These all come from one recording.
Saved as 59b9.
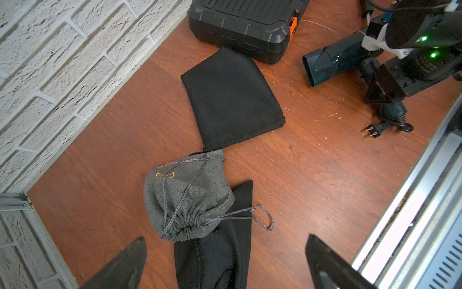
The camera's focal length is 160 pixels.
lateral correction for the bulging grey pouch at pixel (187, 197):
left
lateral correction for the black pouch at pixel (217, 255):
left
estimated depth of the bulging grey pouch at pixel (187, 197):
23.4cm
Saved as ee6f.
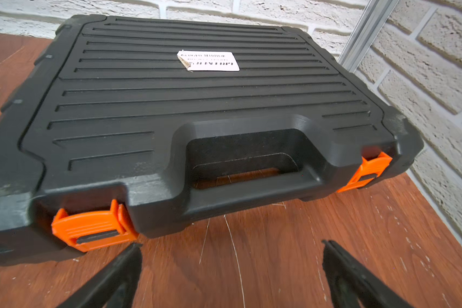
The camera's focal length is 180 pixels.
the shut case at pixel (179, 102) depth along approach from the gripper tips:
8.4cm
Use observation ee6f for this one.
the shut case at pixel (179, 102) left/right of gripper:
left
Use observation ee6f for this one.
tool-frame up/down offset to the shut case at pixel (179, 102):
5.4cm up
